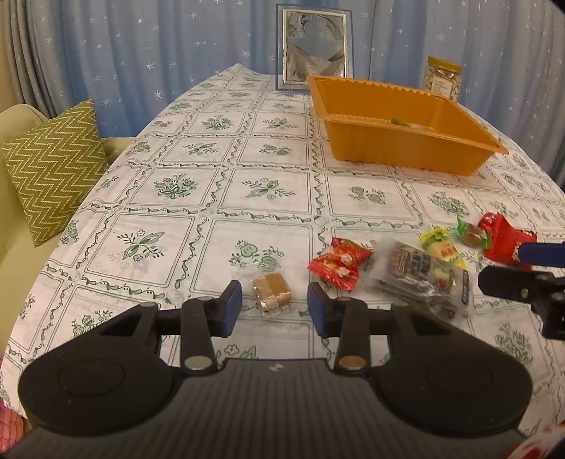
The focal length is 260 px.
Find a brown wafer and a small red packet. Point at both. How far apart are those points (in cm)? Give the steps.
Brown wafer: pixel (272, 291), depth ≈ 16.2 cm
Small red packet: pixel (339, 265), depth ≈ 17.3 cm
Gap across the image ≈ 4.7 cm
Depth gap = 17.3 - 16.2 = 1.1 cm
Straight-line distance = √(gap across the image² + depth gap²) = √(4.7² + 1.1²) = 4.8 cm
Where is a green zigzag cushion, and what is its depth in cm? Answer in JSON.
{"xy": [53, 170], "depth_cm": 59.1}
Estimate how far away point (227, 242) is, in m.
0.207
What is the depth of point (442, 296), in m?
0.143
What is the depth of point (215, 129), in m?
0.374
